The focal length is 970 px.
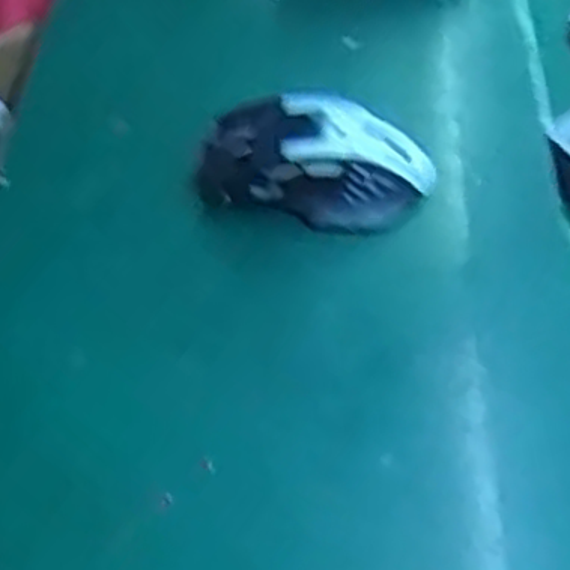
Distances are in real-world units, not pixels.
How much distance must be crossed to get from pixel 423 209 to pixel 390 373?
104mm

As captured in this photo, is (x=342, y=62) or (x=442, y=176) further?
(x=342, y=62)

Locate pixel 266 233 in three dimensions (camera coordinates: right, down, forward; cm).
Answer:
(-1.0, -2.5, 49.8)

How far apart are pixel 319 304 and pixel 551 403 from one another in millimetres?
115

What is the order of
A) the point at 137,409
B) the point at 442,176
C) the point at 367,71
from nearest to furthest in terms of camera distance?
the point at 137,409 → the point at 442,176 → the point at 367,71

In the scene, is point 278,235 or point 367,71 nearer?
point 278,235

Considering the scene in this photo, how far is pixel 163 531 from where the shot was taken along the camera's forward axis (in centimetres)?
37.8

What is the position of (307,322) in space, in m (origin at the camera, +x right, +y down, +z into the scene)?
(0.010, 0.018, 0.464)

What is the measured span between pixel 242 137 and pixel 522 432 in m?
0.205

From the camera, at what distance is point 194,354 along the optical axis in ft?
1.430

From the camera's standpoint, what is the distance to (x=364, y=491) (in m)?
0.396

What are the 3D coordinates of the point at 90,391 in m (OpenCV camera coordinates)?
(-0.086, 0.048, 0.424)

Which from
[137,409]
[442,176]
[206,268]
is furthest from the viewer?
[442,176]

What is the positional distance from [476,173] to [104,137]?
203 millimetres

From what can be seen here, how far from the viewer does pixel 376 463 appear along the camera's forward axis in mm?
405

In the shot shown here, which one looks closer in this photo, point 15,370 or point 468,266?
point 15,370

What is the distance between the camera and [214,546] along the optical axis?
37.5 centimetres

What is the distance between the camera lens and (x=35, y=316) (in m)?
0.445

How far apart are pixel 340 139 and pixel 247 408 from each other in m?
0.155

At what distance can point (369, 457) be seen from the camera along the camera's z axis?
1.334 feet

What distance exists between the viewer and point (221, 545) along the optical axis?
0.376m

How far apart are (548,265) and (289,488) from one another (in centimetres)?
19.3

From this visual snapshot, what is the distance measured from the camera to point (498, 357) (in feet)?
1.495
